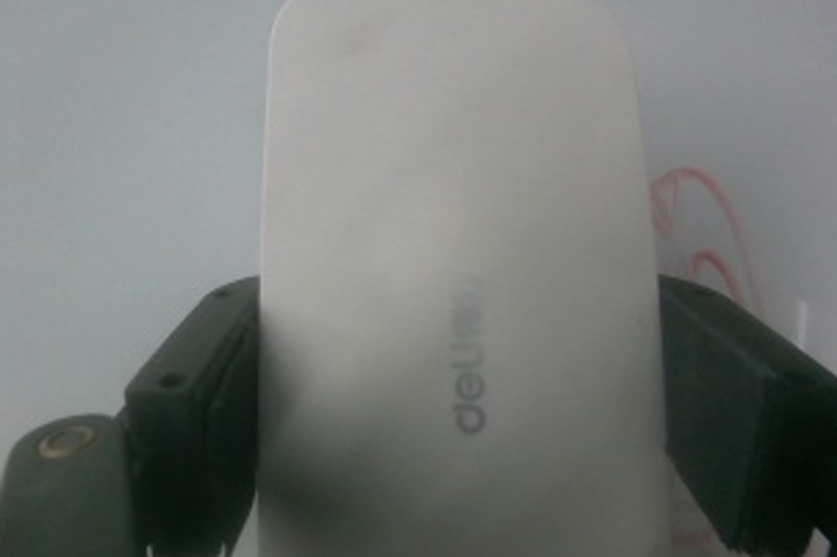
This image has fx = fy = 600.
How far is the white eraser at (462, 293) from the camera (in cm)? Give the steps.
Actual span ≈ 5.9 cm
Edge pixels: (261, 293), (655, 293)
Apparent span = 655 - 261 = 394 px
Depth = focal length × actual span / apparent span = 600 × 5.9 / 394 = 9.0 cm
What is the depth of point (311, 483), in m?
0.086
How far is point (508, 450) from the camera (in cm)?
8.6
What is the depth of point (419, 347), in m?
0.087
